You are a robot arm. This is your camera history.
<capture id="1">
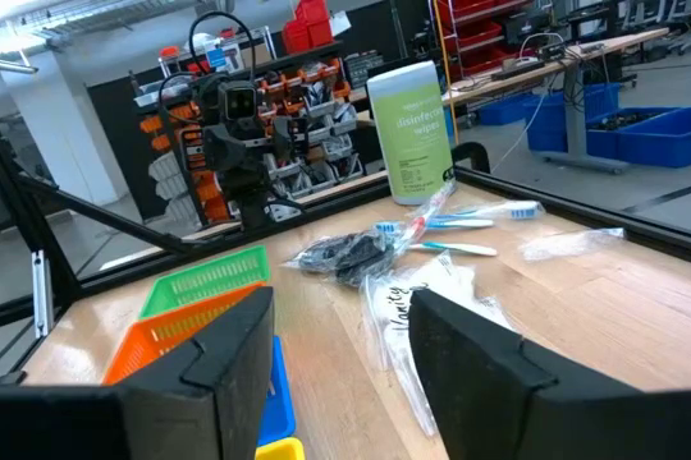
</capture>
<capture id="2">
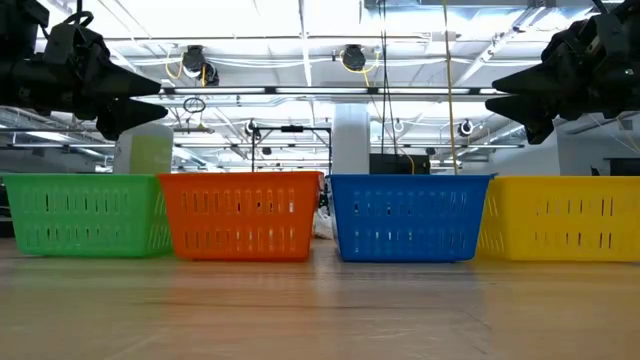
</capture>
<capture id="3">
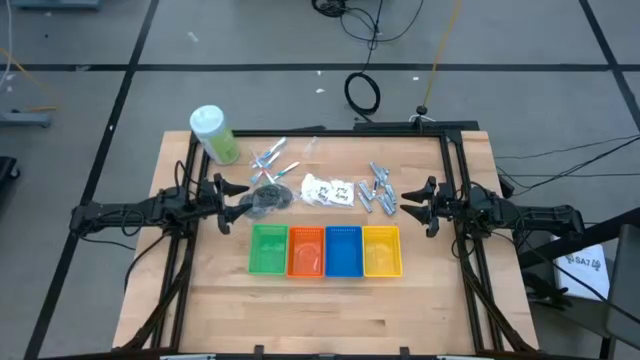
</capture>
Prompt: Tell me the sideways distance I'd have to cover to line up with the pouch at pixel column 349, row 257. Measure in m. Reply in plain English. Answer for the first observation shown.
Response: Relative to the jaws, the side-to-side position of the pouch at pixel column 349, row 257 is 0.048 m to the right.

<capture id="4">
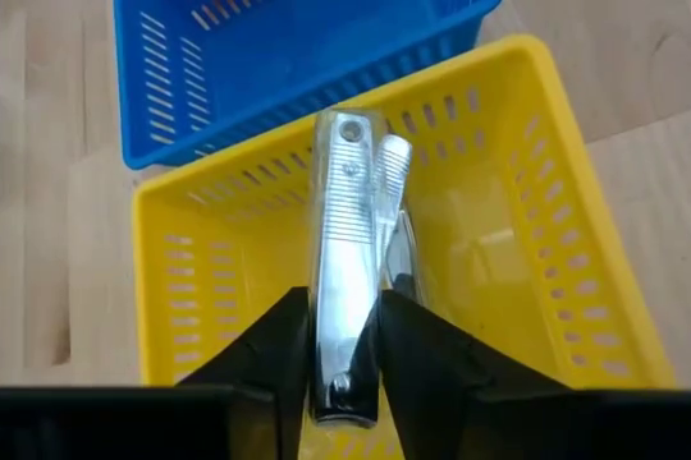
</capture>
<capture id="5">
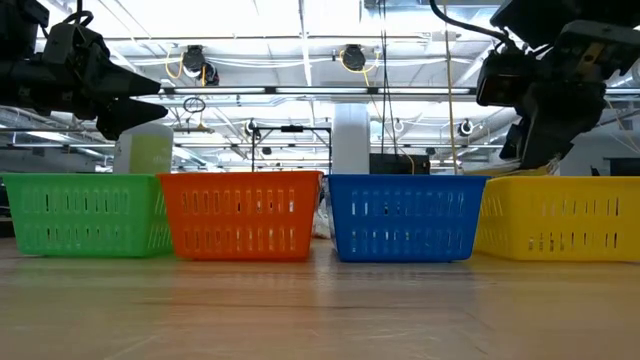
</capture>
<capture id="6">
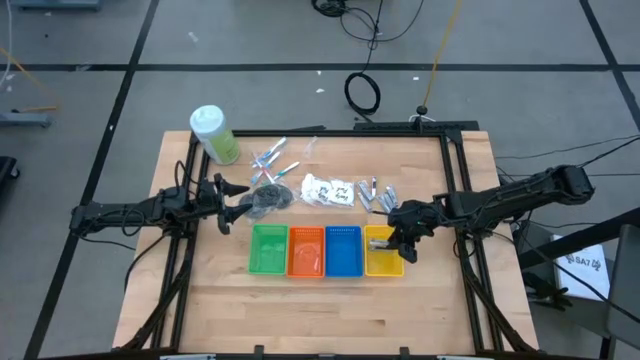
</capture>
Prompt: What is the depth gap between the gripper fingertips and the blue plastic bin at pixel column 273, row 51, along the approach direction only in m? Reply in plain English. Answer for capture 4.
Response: The approach depth from the fingertips to the blue plastic bin at pixel column 273, row 51 is about 0.143 m.

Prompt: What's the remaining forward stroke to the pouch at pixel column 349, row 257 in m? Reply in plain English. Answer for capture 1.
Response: The axial distance from the jaws to the pouch at pixel column 349, row 257 is 0.360 m.

